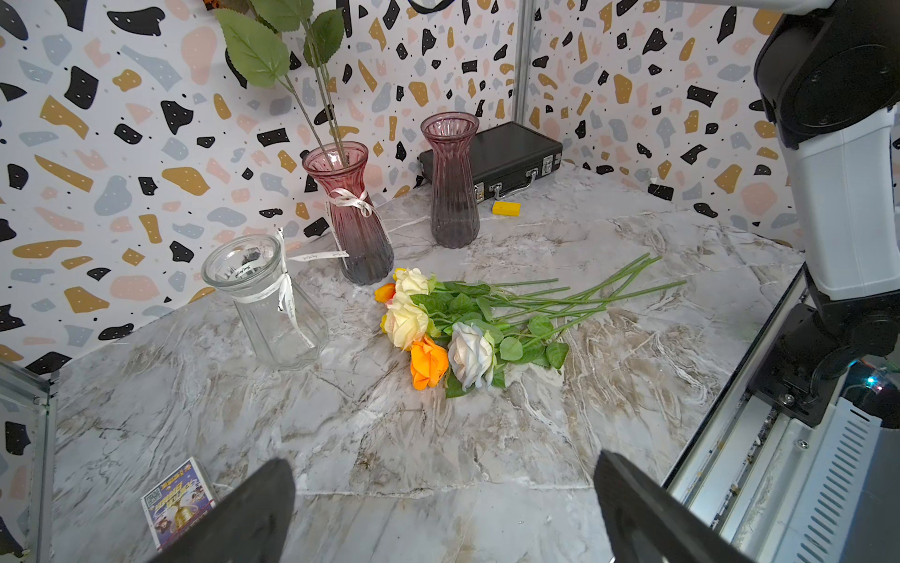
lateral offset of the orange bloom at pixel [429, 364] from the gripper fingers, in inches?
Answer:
Looks like 0.8 in left.
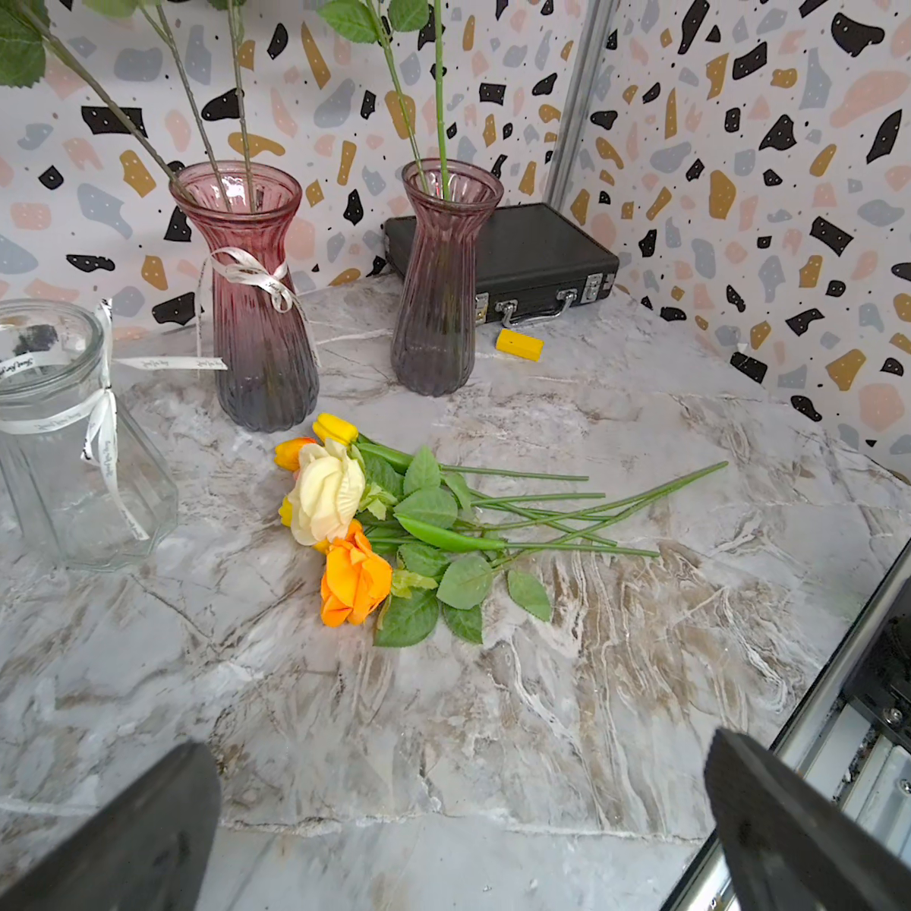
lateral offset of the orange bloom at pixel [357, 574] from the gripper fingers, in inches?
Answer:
Looks like 3.2 in left.
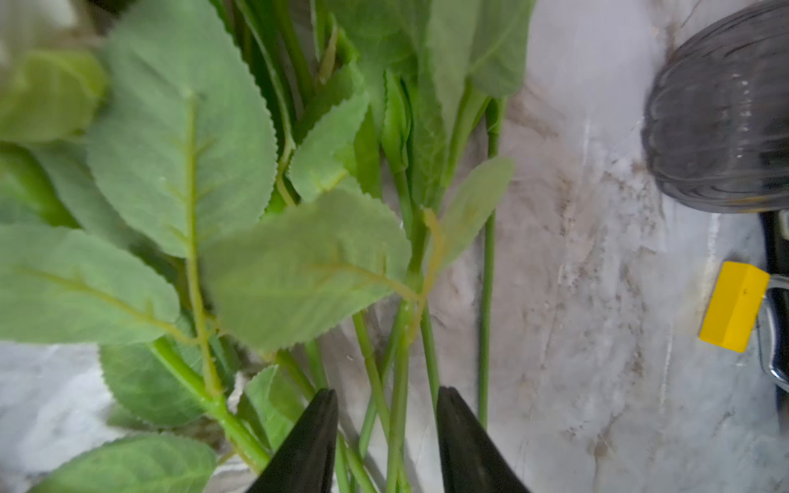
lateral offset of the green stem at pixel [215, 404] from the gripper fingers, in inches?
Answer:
Looks like 2.4 in left.
